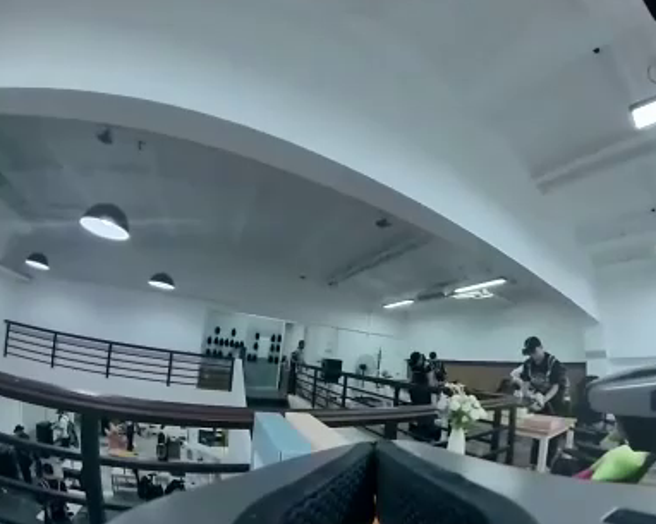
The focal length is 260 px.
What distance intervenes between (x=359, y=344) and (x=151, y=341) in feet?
15.081

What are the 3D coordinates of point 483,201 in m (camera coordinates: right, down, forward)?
(1.192, -0.517, 1.838)

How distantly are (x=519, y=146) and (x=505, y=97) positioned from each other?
0.652 m

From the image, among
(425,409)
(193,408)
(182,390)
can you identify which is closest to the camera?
(193,408)

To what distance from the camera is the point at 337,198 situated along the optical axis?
372.7 cm

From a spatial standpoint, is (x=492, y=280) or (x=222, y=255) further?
(x=222, y=255)

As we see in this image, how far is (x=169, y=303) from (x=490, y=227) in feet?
19.706

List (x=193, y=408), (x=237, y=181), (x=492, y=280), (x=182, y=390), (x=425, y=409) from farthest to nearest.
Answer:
(x=182, y=390), (x=492, y=280), (x=237, y=181), (x=425, y=409), (x=193, y=408)

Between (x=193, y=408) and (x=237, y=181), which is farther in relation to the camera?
(x=237, y=181)

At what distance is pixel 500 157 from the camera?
2.229m

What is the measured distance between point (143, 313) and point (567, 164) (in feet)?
24.499

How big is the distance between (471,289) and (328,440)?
504.8cm

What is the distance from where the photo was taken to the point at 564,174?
219.1cm

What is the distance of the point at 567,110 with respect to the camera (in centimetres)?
173.8

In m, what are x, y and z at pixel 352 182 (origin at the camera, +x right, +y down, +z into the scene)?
(0.126, -0.424, 1.389)

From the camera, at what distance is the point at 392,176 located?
141.5 cm

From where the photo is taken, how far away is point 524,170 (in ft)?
7.999

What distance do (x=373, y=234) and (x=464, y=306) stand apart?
2.654 meters

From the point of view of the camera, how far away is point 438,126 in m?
1.843

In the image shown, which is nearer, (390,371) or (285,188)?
(285,188)

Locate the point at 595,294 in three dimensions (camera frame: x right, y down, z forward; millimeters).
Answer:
(4346, 313, 2951)

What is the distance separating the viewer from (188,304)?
18.030 feet

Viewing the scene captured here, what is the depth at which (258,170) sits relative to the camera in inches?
133.43
